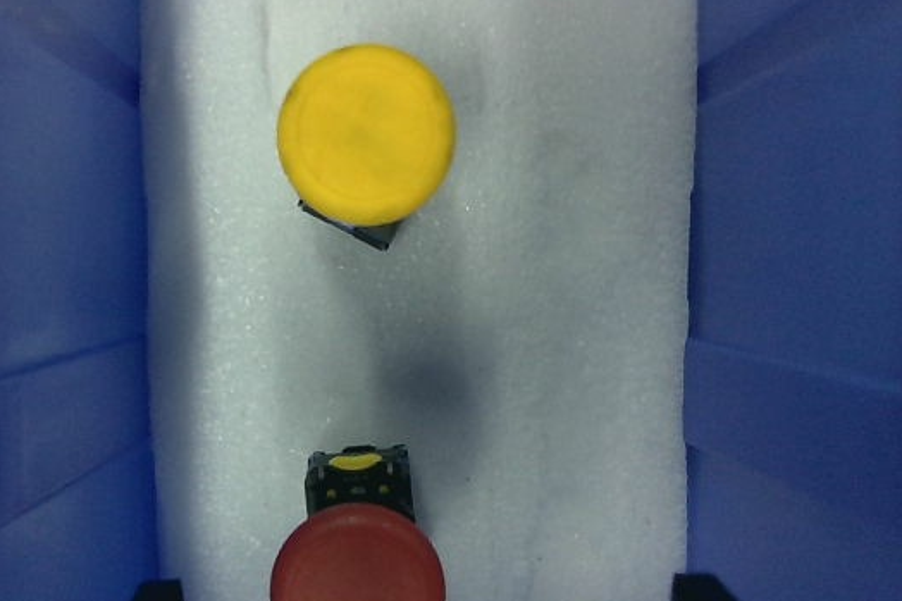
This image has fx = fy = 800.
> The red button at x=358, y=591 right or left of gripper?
left
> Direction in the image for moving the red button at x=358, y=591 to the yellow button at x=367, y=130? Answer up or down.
up
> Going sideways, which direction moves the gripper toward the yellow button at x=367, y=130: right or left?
left
